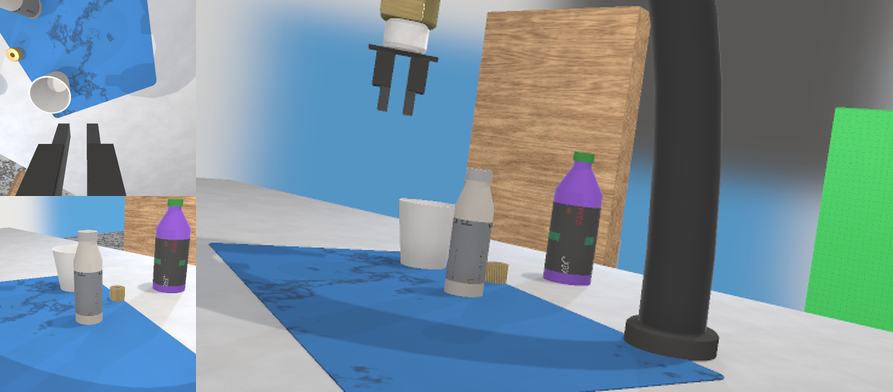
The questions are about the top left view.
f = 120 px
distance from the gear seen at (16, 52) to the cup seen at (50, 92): 11.9 centimeters
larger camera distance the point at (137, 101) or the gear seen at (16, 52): the point at (137, 101)
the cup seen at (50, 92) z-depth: 30.6 centimeters
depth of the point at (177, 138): 46.8 centimeters
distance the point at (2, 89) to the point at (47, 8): 23.9 centimeters
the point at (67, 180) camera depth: 53.1 centimeters
